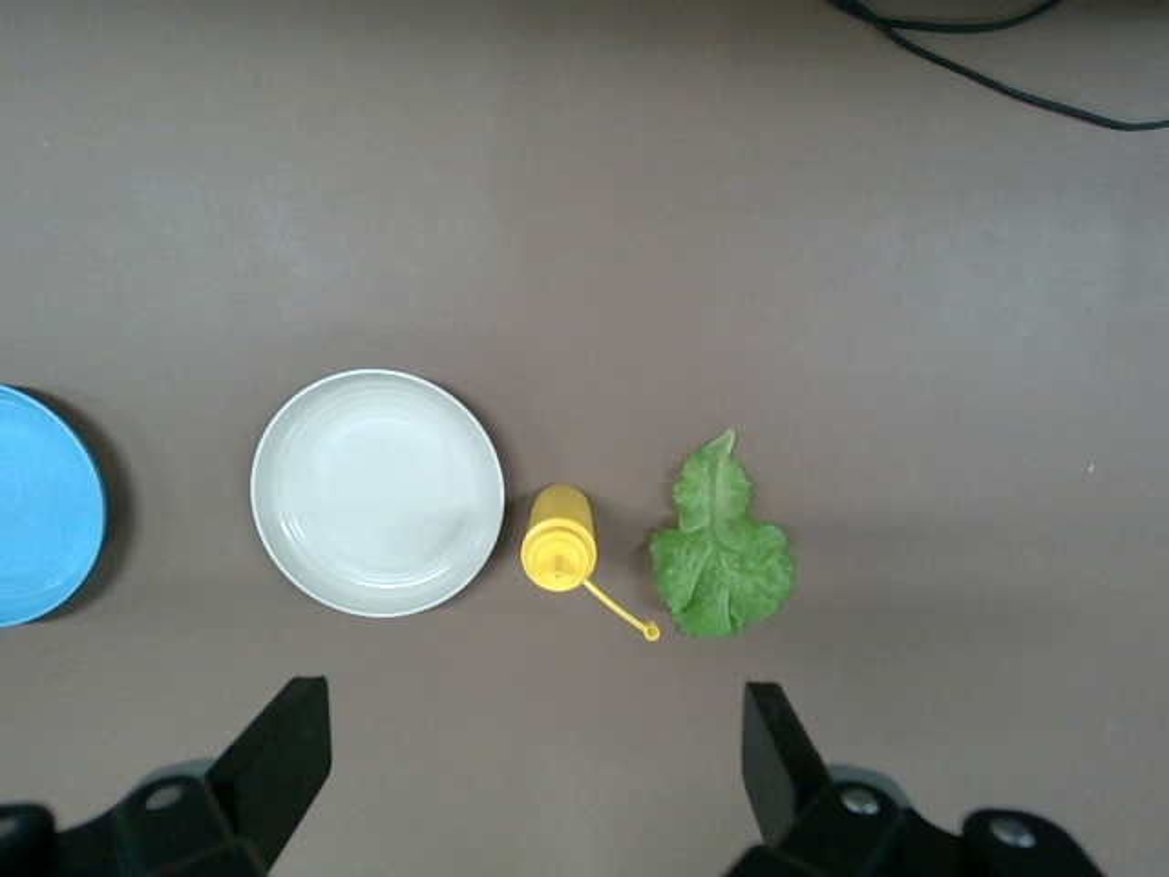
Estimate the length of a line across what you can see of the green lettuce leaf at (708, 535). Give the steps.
Actual size: about 13.9 cm
Opposite edges: (680, 478), (752, 624)
Apparent size = sqrt((752 - 680)^2 + (624 - 478)^2) = 163 px
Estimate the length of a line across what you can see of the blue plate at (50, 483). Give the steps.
Actual size: about 15.6 cm
Opposite edges: (52, 413), (52, 609)
Apparent size = 609 - 413 = 196 px
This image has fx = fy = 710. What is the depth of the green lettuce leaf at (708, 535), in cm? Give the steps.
Depth = focal length * actual size / apparent size = 710 * 13.9 / 163 = 60.5 cm
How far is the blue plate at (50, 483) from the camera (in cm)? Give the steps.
Depth = focal length * actual size / apparent size = 710 * 15.6 / 196 = 56.5 cm
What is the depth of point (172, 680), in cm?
59.2
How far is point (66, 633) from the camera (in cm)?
58.5
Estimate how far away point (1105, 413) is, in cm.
58.7
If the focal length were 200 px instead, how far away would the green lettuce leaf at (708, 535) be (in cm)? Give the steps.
Depth = focal length * actual size / apparent size = 200 * 13.9 / 163 = 17.1 cm
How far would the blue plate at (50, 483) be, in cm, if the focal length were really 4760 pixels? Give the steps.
Depth = focal length * actual size / apparent size = 4760 * 15.6 / 196 = 378.9 cm
